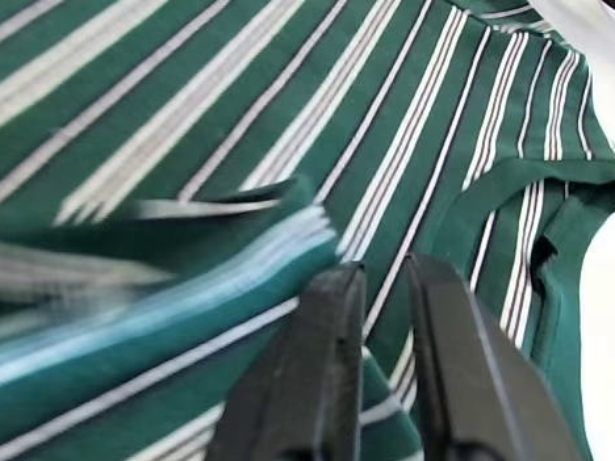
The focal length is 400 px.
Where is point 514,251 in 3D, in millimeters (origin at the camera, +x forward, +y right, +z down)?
(169, 93, 9)

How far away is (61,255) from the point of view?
0.111 meters

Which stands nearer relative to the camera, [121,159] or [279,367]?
[279,367]

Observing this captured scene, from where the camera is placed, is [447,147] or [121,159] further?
[447,147]

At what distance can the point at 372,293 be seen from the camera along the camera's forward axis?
0.141 meters

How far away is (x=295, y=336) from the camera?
0.229ft

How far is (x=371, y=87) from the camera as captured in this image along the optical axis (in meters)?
0.192

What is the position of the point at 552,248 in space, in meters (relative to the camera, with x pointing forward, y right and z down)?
(0.176, 0.115, 0.009)

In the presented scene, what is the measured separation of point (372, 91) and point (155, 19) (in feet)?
0.309

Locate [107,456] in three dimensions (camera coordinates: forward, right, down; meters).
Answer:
(0.095, -0.046, 0.052)

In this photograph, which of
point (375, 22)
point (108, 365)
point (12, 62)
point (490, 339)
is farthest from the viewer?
point (375, 22)

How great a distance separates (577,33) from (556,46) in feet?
0.132

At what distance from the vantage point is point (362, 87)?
190 mm

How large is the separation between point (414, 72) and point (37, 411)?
0.204 m

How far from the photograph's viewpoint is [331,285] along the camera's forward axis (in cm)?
8.7

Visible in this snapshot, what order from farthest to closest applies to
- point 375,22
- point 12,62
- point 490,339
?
point 375,22, point 12,62, point 490,339

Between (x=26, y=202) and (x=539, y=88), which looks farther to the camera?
(x=539, y=88)

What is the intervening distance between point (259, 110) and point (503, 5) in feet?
0.687

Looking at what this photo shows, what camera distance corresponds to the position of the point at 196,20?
0.573 feet

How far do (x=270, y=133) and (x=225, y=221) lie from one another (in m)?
0.053

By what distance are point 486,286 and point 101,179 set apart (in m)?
0.144

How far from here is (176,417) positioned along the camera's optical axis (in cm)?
10.2

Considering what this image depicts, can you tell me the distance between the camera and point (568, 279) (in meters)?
0.173
